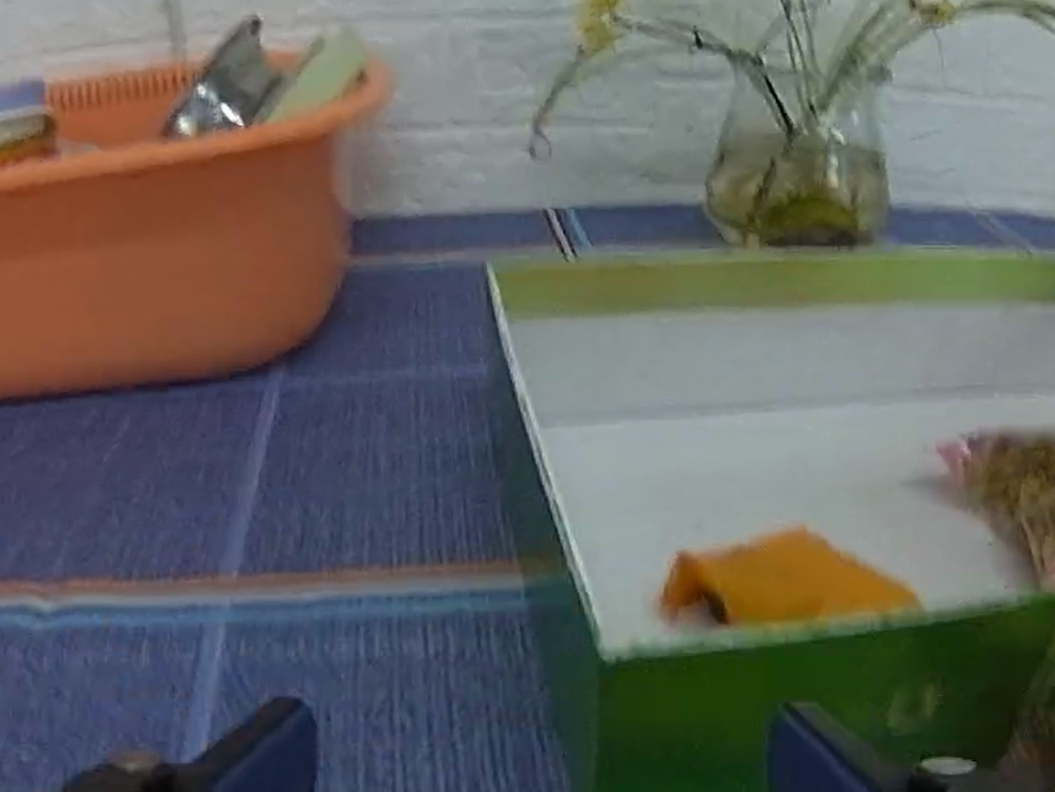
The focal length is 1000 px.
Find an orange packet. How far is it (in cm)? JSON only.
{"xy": [784, 582], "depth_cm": 28.1}
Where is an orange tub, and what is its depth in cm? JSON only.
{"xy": [65, 257], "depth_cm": 36.4}
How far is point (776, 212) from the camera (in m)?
0.540
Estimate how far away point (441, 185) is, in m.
0.637
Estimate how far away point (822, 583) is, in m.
0.279
